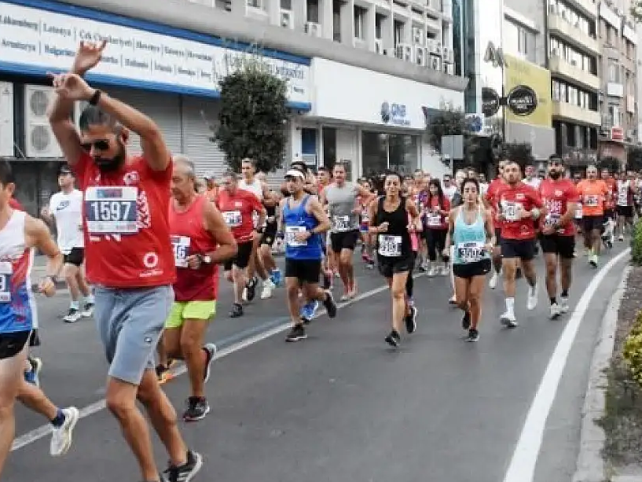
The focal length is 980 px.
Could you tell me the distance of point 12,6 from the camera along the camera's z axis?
2000 centimetres

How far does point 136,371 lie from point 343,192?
9951 millimetres

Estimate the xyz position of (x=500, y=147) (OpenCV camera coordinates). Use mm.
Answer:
(8921, -4657, 49126)

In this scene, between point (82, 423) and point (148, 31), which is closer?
point (82, 423)

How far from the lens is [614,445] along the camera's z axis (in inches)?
228

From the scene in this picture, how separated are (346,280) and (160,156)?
9.82 m

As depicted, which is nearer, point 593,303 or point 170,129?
point 593,303

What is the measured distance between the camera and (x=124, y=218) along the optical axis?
4828 mm

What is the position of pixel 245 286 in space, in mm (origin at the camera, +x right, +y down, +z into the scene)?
(-1051, 635, 13690)

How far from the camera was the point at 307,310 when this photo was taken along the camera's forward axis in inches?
458

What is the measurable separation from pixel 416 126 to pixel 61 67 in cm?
2256

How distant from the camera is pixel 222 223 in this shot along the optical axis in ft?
22.6

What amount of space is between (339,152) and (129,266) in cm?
3144

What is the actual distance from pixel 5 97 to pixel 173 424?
16.3 m

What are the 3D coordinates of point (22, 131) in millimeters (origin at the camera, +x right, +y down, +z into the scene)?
(-6254, -2288, 20531)

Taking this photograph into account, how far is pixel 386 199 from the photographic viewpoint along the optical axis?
1064 cm

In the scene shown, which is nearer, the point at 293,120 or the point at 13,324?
the point at 13,324

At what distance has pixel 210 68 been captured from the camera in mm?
26732

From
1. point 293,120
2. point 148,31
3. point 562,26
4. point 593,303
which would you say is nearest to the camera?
point 593,303

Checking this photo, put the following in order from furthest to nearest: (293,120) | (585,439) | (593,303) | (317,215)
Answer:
1. (293,120)
2. (593,303)
3. (317,215)
4. (585,439)

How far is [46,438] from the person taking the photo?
645 centimetres

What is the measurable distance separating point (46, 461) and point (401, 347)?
196 inches

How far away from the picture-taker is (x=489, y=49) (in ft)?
175
